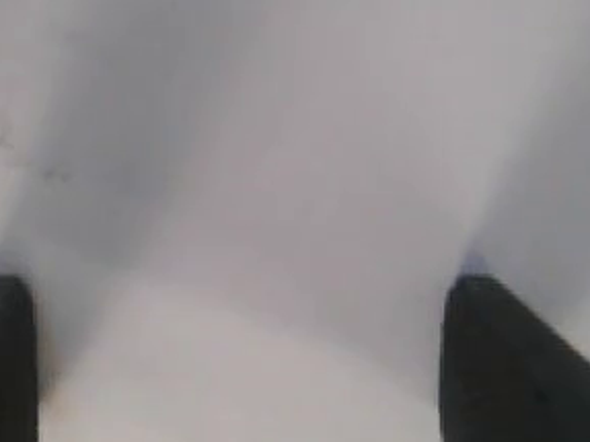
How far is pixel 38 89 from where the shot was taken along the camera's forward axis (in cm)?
11.2

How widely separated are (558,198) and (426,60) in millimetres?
23

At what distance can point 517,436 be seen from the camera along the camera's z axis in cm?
9.8

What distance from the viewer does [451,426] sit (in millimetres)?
120

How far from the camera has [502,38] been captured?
0.367 feet

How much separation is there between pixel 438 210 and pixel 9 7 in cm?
5.4

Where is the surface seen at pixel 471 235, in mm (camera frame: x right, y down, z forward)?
(21, 1, 122)

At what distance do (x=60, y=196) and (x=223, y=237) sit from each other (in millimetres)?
20

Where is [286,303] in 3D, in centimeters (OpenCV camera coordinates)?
(-0.1, 1.0, 12.5)

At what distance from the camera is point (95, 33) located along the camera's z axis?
0.360 ft

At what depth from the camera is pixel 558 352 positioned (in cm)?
10.1

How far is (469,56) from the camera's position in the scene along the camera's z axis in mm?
113

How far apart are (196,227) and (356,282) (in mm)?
20

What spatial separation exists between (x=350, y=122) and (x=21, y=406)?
0.048 metres

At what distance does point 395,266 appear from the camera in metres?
0.123

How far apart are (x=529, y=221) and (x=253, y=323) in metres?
0.035

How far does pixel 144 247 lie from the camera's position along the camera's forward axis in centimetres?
12.1

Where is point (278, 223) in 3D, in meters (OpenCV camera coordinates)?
(-0.002, 0.000, 0.120)
